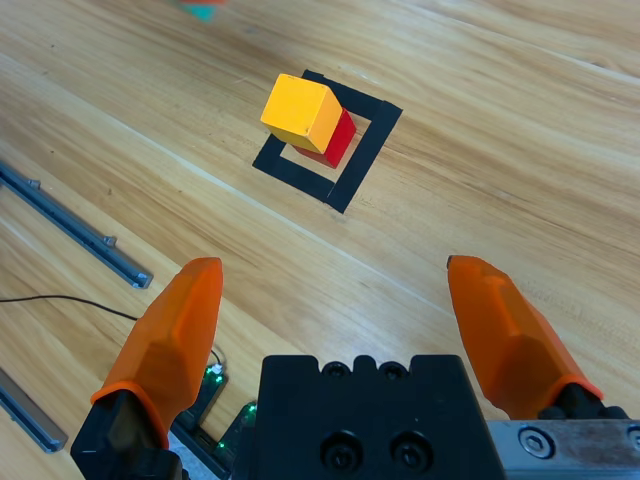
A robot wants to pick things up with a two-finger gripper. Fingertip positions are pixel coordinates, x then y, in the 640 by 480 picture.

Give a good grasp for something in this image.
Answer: [[292, 171], [324, 75]]

